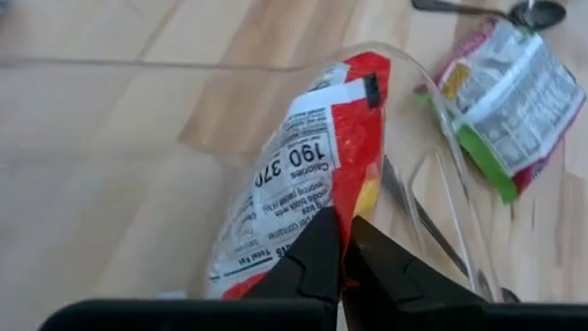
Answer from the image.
Q1. Along the viewing direction, how far away is pixel column 302, row 123 (cm)?
A1. 11.7

Q2. Give me the depth of pixel column 493, row 174. Report lengths in cm.
A2. 28.1

Q3. Estimate the real-world distance between pixel column 302, row 123 and pixel column 473, row 39. Report lengths in cm.
A3. 28.2

Q4. Am I right that pixel column 310, row 149 is closer to the camera than pixel column 473, row 39, or not? Write 1 for yes and 0 for no.
A4. 1

